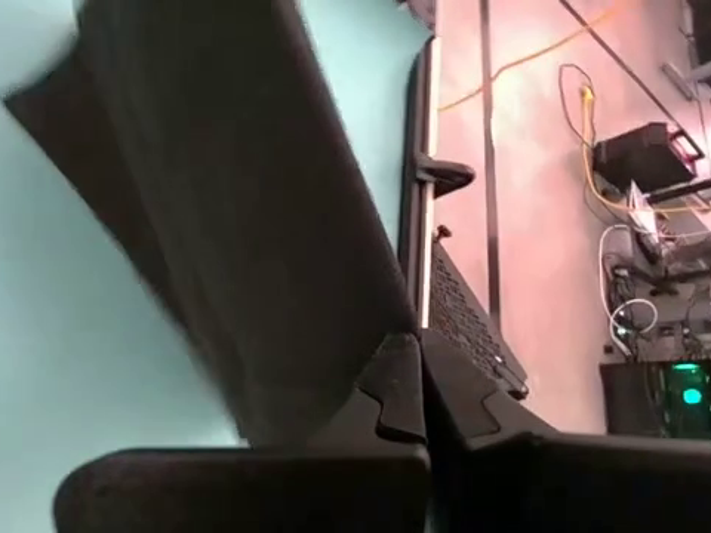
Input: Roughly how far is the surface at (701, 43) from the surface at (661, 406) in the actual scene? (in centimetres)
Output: 316.7 centimetres.
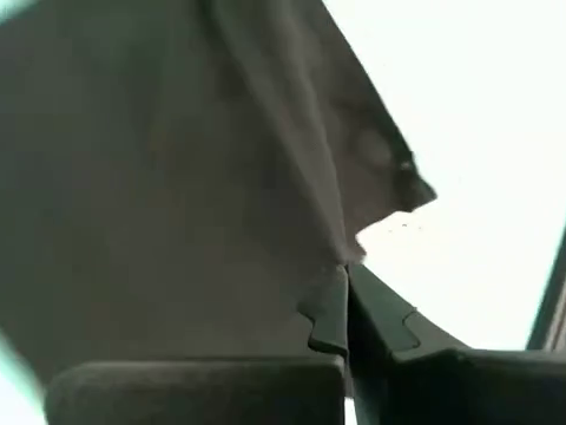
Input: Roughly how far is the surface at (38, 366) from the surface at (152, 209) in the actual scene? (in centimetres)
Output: 9.6 centimetres.
